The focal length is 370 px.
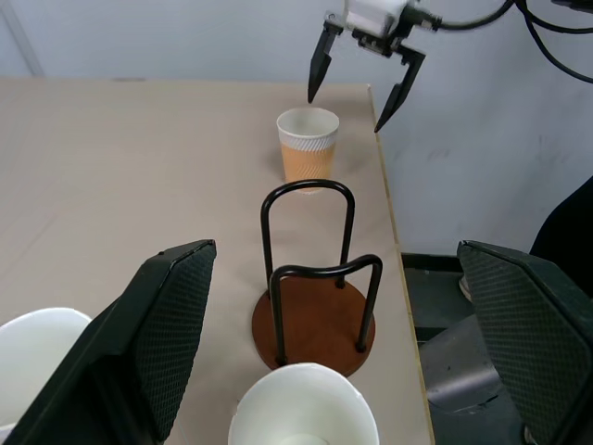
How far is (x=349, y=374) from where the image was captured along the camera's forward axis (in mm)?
281

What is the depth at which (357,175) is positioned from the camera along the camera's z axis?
0.475 metres

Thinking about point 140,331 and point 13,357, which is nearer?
point 140,331

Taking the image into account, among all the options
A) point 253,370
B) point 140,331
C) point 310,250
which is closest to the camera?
point 140,331

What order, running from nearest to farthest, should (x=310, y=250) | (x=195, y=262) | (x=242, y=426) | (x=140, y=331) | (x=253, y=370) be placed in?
(x=140, y=331) < (x=195, y=262) < (x=242, y=426) < (x=253, y=370) < (x=310, y=250)

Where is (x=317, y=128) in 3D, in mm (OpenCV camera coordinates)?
(23, -119, 450)

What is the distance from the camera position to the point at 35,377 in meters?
0.231

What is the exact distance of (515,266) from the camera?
0.255 ft

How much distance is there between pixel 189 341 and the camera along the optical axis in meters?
0.082

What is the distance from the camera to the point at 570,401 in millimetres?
62

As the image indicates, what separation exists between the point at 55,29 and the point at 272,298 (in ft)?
3.089

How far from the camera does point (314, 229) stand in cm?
40.3

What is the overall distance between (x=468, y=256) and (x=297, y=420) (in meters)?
0.183

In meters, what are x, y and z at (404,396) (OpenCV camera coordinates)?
(0.080, 0.129, 0.274)

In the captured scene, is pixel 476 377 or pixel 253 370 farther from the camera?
pixel 476 377

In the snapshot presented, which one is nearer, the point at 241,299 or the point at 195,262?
the point at 195,262

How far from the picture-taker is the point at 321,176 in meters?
0.440

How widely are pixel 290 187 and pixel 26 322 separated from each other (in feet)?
0.615

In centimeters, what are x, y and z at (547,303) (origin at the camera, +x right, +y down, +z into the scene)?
(4.6, 1.5, 6.7)

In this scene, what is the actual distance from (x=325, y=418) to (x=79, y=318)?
166mm

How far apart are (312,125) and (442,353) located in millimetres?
321

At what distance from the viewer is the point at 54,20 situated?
0.810m

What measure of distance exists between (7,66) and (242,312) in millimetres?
987
